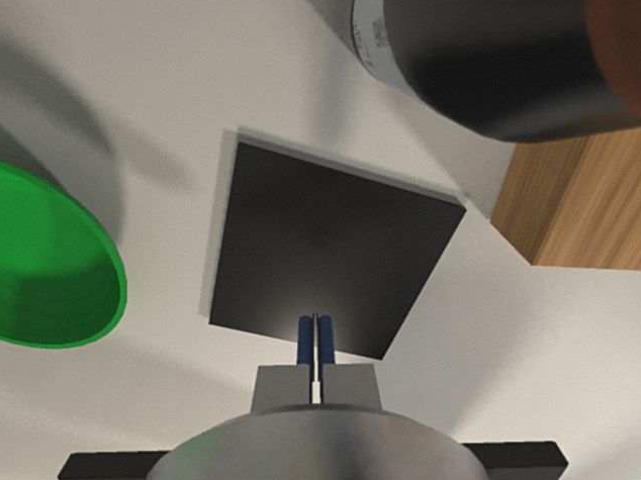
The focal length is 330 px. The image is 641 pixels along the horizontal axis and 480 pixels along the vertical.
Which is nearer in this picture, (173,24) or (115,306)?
(173,24)

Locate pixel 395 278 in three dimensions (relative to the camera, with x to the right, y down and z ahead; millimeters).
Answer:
(37, 19, 159)

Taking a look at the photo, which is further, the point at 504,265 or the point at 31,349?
the point at 31,349

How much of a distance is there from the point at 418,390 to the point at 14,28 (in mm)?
255

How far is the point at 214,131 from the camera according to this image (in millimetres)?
129

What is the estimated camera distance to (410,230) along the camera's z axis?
5.76 inches

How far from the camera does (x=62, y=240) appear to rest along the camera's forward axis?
0.150 m

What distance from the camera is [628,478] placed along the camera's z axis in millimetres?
260

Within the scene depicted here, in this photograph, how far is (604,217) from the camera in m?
0.106

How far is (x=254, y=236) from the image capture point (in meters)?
0.149

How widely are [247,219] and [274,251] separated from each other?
0.064ft

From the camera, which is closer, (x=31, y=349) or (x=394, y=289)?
(x=394, y=289)

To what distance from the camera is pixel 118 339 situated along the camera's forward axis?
0.187 metres

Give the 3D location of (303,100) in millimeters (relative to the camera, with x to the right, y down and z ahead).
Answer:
(-6, -52, 123)

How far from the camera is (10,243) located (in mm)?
151

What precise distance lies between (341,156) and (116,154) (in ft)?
0.300

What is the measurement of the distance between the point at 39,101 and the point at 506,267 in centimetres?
21.0
